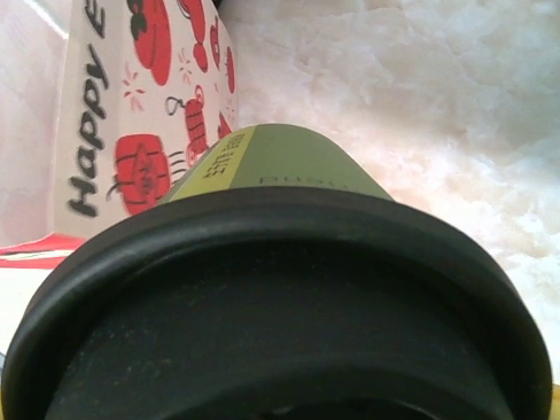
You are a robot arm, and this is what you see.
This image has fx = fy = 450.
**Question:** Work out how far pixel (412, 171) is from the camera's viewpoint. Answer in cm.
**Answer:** Roughly 39.2 cm.

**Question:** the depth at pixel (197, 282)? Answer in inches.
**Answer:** I'd estimate 2.4 in.

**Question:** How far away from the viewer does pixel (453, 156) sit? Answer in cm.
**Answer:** Looks like 38.8 cm.

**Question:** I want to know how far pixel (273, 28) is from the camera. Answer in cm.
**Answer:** The camera is 43.7 cm from pixel (273, 28).

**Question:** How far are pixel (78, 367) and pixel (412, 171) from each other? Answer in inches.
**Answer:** That's roughly 14.4 in.

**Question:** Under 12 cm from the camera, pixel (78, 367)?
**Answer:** yes

